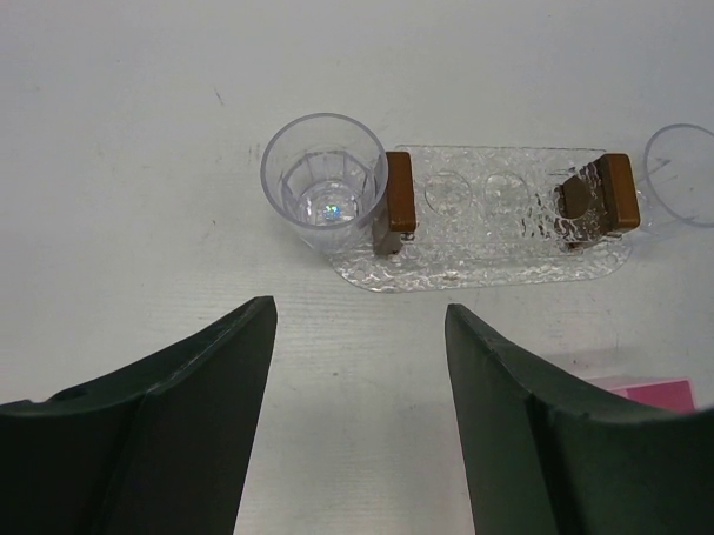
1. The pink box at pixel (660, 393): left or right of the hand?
right
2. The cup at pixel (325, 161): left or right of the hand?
left
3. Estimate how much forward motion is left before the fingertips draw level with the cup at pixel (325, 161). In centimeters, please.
Around 20.3 cm to go.
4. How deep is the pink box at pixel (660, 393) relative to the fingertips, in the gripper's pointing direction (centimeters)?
Estimated 5.5 cm.
